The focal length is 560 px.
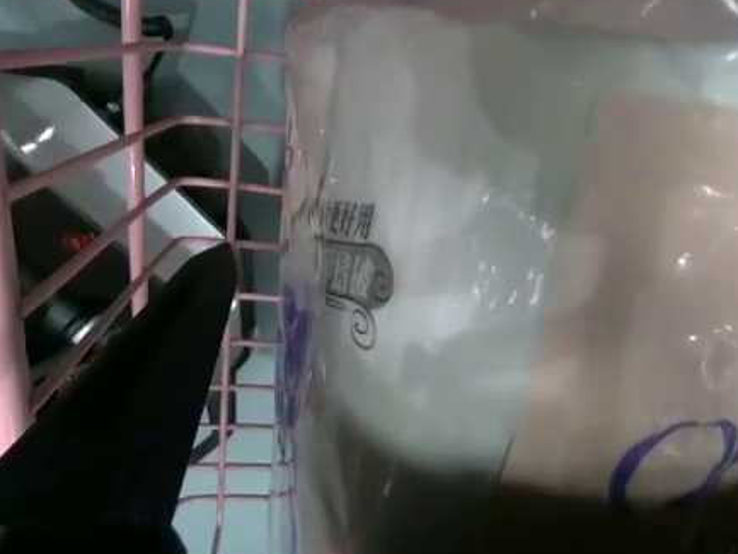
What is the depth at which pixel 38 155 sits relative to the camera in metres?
0.562

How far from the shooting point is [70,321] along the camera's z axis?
26.15 inches

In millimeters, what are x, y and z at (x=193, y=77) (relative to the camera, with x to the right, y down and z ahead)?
(-221, -253, 732)

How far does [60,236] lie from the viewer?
606 mm

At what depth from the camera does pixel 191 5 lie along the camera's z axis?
69.6 cm

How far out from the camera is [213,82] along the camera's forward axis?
735mm

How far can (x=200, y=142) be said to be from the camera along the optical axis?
0.757 metres

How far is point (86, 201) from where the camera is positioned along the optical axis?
1.921 ft

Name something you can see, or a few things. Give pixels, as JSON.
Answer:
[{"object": "tissue pack", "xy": [578, 287]}]

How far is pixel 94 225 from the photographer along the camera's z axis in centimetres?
60.0
